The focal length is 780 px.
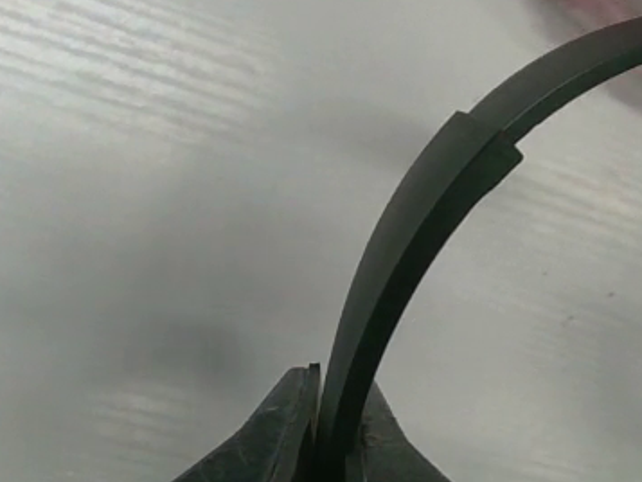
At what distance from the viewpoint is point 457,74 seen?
23.4 centimetres

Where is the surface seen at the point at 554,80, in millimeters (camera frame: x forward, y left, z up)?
(100, -30, 20)

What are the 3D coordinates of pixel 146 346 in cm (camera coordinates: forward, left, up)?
(21.6, 4.8, -2.9)

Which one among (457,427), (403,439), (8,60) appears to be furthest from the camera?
(457,427)

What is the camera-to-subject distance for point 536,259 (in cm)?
24.9

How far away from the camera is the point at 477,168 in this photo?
97mm

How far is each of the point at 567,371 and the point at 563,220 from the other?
5.2cm

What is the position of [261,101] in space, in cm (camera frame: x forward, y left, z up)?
(21.7, 1.6, 3.8)

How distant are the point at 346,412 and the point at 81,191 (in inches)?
4.96

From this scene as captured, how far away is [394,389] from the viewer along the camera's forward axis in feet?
0.786

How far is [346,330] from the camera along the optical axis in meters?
0.108

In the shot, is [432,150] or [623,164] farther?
[623,164]

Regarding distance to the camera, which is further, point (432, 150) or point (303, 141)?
point (303, 141)

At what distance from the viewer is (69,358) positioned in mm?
210

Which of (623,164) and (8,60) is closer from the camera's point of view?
(8,60)

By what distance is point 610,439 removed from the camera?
10.54 inches

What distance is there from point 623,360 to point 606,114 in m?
0.085

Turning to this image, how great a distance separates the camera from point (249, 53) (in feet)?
0.705

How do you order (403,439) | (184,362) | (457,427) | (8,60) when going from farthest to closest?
1. (457,427)
2. (184,362)
3. (8,60)
4. (403,439)

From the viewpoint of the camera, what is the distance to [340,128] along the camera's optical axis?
0.225 metres

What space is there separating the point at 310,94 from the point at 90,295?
8.1cm

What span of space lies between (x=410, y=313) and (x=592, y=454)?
0.297 feet

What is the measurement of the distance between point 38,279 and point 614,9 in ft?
0.561
